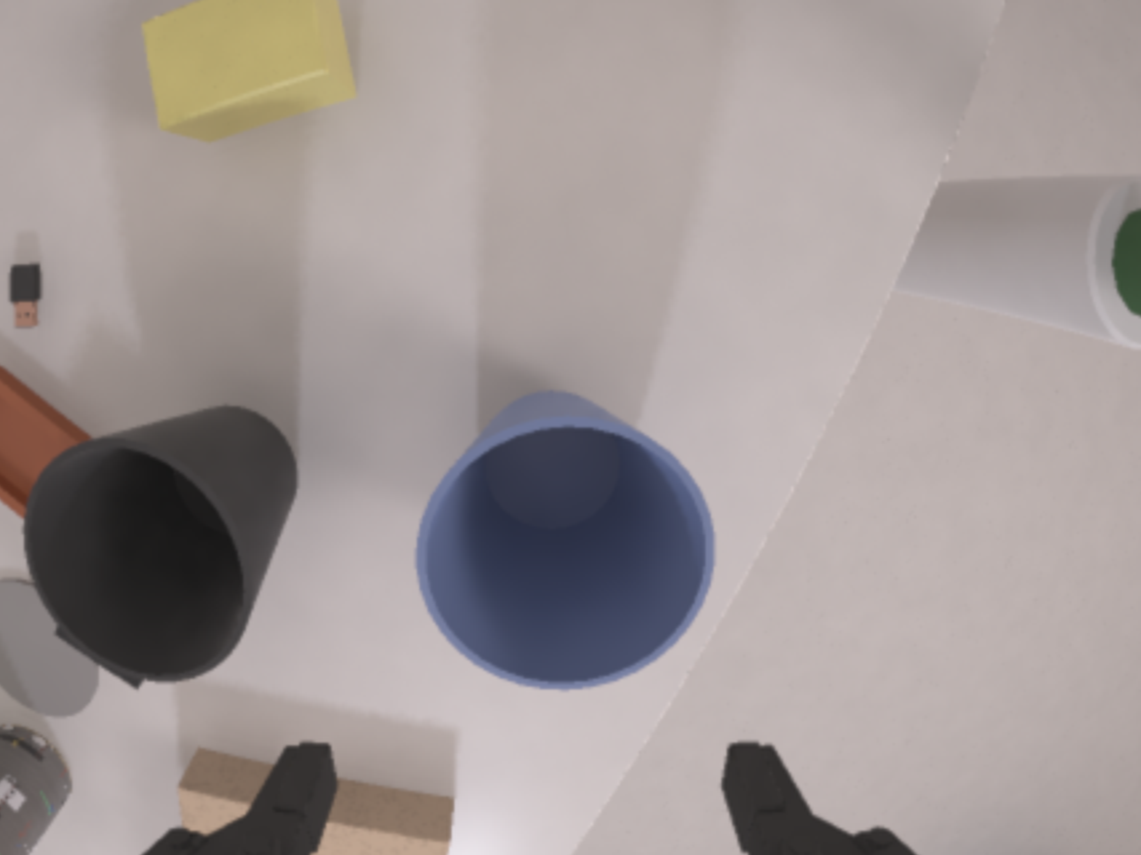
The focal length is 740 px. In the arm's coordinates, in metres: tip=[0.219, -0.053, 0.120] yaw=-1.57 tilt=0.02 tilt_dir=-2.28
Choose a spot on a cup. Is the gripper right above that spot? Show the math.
Cup: at (565, 546)
Where the gripper would land: (522, 478)
Gap right in the image ≈ 0.017 m
Gap up in the image ≈ -0.025 m
Image right, in the arm's axes = (cos(yaw), sin(yaw)) = (cos(-1.57), sin(-1.57)) = (0.001, -1.000)
Image up, in the arm's axes = (-sin(yaw), cos(yaw)) = (1.000, 0.001)
Move = gap right × image right + gap up × image up = 0.017 × (0.001, -1.000) + (-0.025) × (1.000, 0.001) = (-0.025, -0.017) m
Target = tip + move = (0.219, -0.053) + (-0.025, -0.017) = (0.194, -0.070) m
Distance to move = √((-0.025)² + (-0.017)²) = 0.030 m
Lined up (within 0.02 m)? 0.030 ≥ 0.02, so no
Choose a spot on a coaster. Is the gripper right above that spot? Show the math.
Coaster: at (30, 650)
Where the gripper would land: (522, 478)
Gap right in the image ≈ -0.282 m
Gap up in the image ≈ -0.096 m
Image right, in the arm's axes = (cos(yaw), sin(yaw)) = (cos(-1.57), sin(-1.57)) = (0.001, -1.000)
Image up, in the arm's axes = (-sin(yaw), cos(yaw)) = (1.000, 0.001)
Move = gap right × image right + gap up × image up = -0.282 × (0.001, -1.000) + (-0.096) × (1.000, 0.001) = (-0.096, 0.282) m
Target = tip + move = (0.219, -0.053) + (-0.096, 0.282) = (0.123, 0.229) m
Distance to move = √((-0.096)² + 0.282²) = 0.298 m
Lined up (within 0.02 m)? 0.298 ≥ 0.02, so no
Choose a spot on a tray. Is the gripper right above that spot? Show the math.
Tray: at (6, 434)
Where the gripper would land: (522, 478)
Gap right in the image ≈ -0.260 m
Gap up in the image ≈ 0.030 m
Image right, in the arm's axes = (cos(yaw), sin(yaw)) = (cos(-1.57), sin(-1.57)) = (0.001, -1.000)
Image up, in the arm's axes = (-sin(yaw), cos(yaw)) = (1.000, 0.001)
Move = gap right × image right + gap up × image up = -0.260 × (0.001, -1.000) + 0.030 × (1.000, 0.001) = (0.030, 0.260) m
Target = tip + move = (0.219, -0.053) + (0.030, 0.260) = (0.249, 0.207) m
Distance to move = √(0.030² + 0.260²) = 0.262 m
Lined up (within 0.02 m)? 0.262 ≥ 0.02, so no
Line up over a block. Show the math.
Block: at (249, 57)
Where the gripper would land: (522, 478)
Gap right in the image ≈ -0.094 m
Gap up in the image ≈ 0.174 m
Image right, in the arm's axes = (cos(yaw), sin(yaw)) = (cos(-1.57), sin(-1.57)) = (0.001, -1.000)
Image up, in the arm's axes = (-sin(yaw), cos(yaw)) = (1.000, 0.001)
Move = gap right × image right + gap up × image up = -0.094 × (0.001, -1.000) + 0.174 × (1.000, 0.001) = (0.174, 0.094) m
Target = tip + move = (0.219, -0.053) + (0.174, 0.094) = (0.393, 0.041) m
Distance to move = √(0.174² + 0.094²) = 0.198 m
Lined up before moving (within 0.02 m)? 0.198 ≥ 0.02, so no
